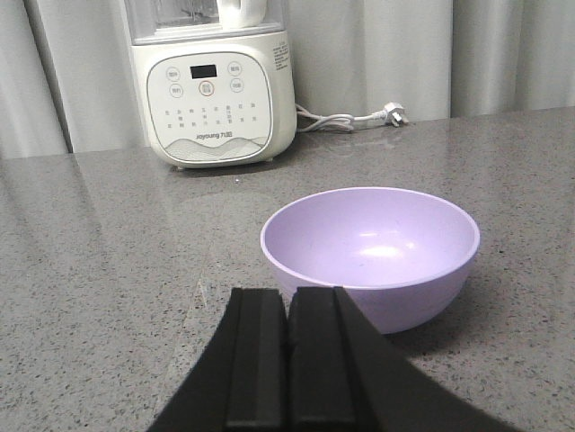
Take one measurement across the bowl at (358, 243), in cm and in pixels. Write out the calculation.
Physical size ~ 13.2 cm
Edges: (276, 211), (462, 285)
Size in the image = sqrt((462 - 276)**2 + (285 - 211)**2) = 200 px
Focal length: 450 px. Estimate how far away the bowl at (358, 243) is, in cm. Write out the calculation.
Distance from the camera = focal length * physical size / size in the image = 450 * 13.2 / 200 = 29.7 cm
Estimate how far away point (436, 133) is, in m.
0.660
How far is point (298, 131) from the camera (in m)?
0.739
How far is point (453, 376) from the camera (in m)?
0.243
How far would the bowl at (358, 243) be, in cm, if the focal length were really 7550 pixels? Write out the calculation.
Distance from the camera = focal length * physical size / size in the image = 7550 * 13.2 / 200 = 498.3 cm
